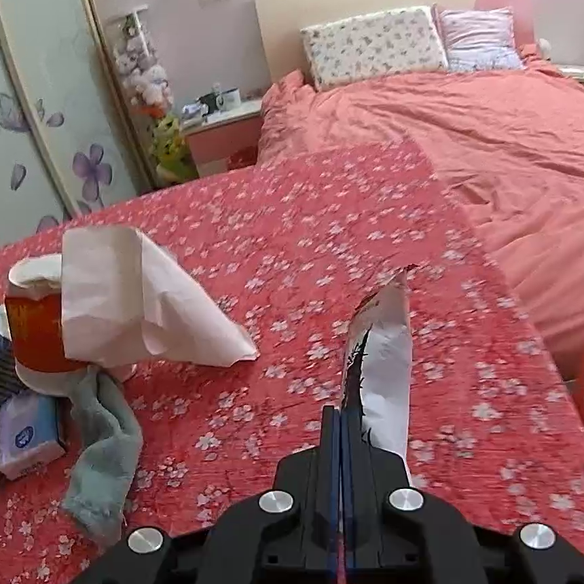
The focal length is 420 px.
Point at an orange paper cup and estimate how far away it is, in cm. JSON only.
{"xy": [33, 335], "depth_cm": 19.8}
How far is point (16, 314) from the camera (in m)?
0.19
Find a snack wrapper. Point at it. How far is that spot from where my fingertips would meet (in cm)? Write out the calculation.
Where the fingertips would meet: pixel (346, 430), depth ≈ 12.9 cm
Snack wrapper: pixel (383, 369), depth ≈ 11.8 cm
Forward = object depth - fingertip depth = 11.8 - 12.9 = -1.1 cm
Right of the fingertips ≈ 1.0 cm
Down from the fingertips ≈ -2.1 cm
Total distance = √(forward² + right² + down²) = √((-1.1)² + 1.0² + (-2.1)²) = 2.6 cm
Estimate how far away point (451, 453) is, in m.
0.18
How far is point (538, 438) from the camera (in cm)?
17.6
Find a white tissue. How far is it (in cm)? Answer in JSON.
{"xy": [138, 307], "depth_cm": 19.8}
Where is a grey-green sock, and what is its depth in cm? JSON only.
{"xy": [104, 457], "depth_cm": 17.2}
